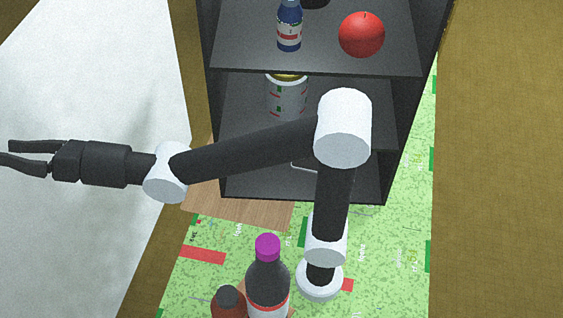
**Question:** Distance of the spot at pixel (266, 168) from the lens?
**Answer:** 1201 mm

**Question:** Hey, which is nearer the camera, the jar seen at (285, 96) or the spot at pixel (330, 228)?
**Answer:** the spot at pixel (330, 228)

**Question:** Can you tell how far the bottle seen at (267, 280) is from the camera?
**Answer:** 622 mm

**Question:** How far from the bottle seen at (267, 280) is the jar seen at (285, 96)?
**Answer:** 443 mm

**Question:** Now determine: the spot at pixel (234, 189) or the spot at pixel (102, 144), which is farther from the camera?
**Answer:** the spot at pixel (234, 189)

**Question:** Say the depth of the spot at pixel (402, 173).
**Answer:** 1214 mm

